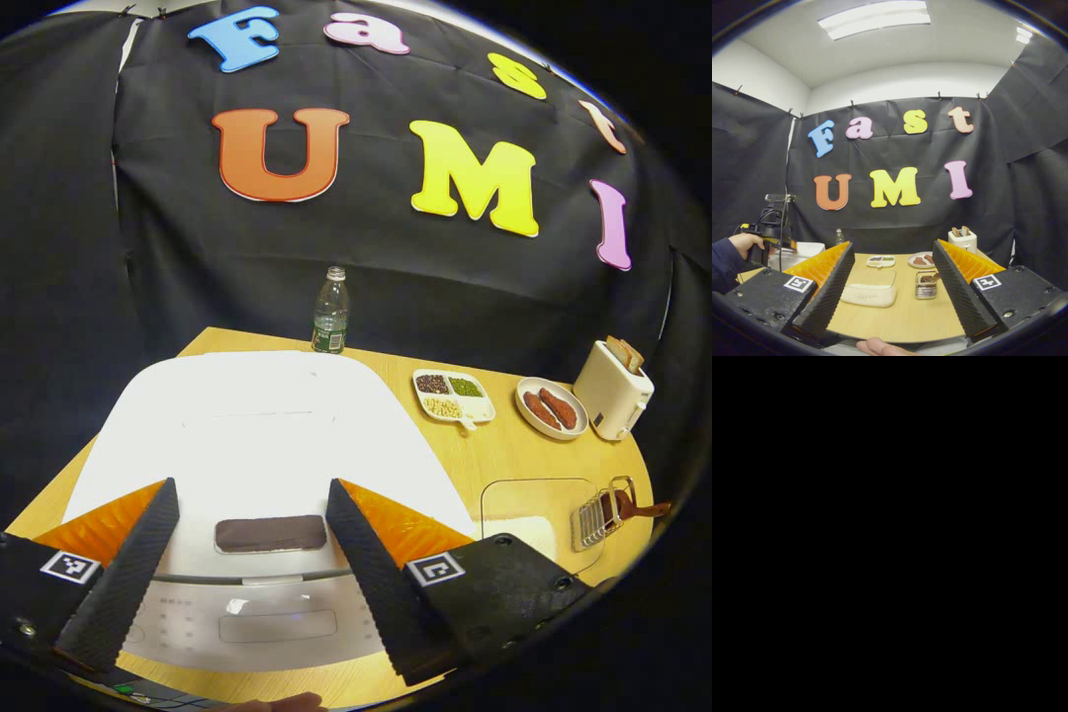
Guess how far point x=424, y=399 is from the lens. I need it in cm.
56.9 cm.
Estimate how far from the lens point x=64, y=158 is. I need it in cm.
31.7 cm.
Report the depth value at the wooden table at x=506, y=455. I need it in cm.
47.3 cm.
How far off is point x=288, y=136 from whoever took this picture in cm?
54.7 cm.
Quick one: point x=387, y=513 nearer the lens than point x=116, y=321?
Yes.
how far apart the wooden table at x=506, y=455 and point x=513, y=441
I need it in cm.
4.7 cm.
